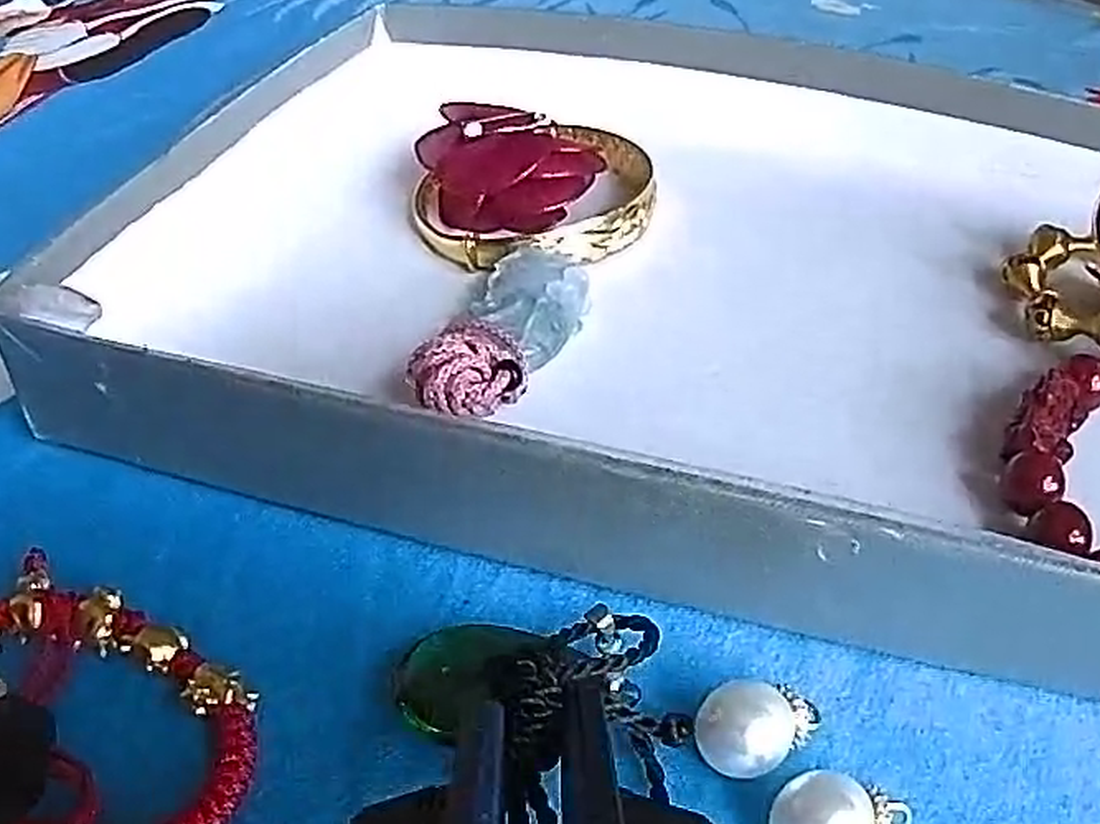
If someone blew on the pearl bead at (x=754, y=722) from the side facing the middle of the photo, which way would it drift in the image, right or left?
Right
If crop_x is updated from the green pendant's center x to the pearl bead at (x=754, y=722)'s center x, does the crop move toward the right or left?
Right
